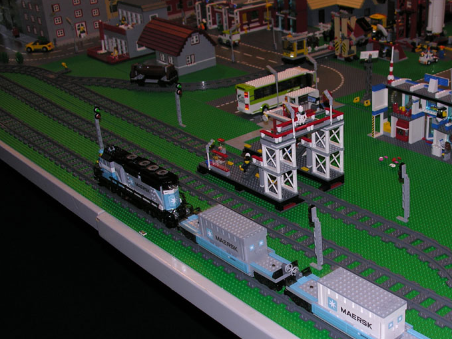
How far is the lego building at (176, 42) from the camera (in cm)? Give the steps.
Opposite edges: (144, 27), (215, 65)
Real span ≈ 26.2 cm
Apparent span = √((215 - 144)² + (65 - 27)²) = 81 px
Focal length ≈ 690 px
Distance = focal length · real span / apparent span = 690 · 26.2 / 81 = 223.2 cm
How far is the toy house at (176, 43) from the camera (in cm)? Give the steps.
Opposite edges: (144, 26), (215, 64)
Real span ≈ 26.2 cm
Apparent span = √((215 - 144)² + (64 - 26)²) = 81 px
Distance = focal length · real span / apparent span = 690 · 26.2 / 81 = 223.2 cm
